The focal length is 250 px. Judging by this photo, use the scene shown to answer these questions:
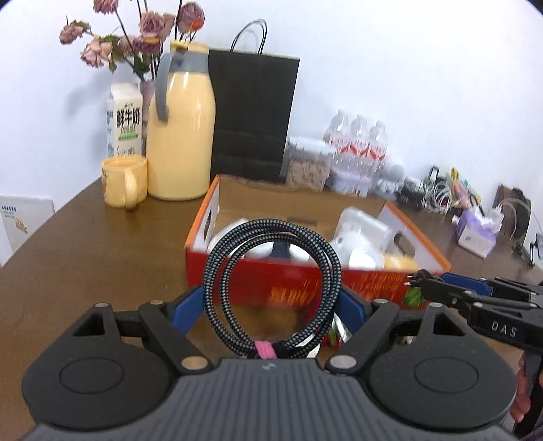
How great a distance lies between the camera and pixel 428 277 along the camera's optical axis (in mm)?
211

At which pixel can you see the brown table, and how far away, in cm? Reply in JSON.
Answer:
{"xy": [85, 254], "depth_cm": 28.6}

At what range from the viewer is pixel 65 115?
0.56 m

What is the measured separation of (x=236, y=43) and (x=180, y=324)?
0.69 m

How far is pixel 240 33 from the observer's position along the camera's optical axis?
1.704 feet

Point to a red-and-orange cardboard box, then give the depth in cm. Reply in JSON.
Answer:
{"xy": [305, 281], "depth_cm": 24.8}

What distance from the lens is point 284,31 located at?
0.53m

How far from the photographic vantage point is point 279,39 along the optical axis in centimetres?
54.6

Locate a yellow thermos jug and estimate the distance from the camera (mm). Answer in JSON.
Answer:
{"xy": [183, 135], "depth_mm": 424}

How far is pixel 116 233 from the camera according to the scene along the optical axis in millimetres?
346

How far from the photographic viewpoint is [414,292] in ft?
0.90

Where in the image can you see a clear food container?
(309,163)

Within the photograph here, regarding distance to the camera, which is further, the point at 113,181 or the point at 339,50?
the point at 339,50

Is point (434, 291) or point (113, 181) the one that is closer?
point (434, 291)

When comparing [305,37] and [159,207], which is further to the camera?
[305,37]

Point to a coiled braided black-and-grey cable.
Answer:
[271,288]

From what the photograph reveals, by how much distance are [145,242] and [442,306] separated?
1.188ft

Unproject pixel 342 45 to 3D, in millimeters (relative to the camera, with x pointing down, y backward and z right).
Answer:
(-511, -559, 204)

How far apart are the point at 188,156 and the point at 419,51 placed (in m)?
0.77

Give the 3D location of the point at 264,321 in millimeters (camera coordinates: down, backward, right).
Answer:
(100, -254, -6)

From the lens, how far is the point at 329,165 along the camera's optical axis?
23.46 inches

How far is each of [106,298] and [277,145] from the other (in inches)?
19.13

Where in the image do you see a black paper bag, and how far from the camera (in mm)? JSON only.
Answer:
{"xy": [253, 115], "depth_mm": 547}
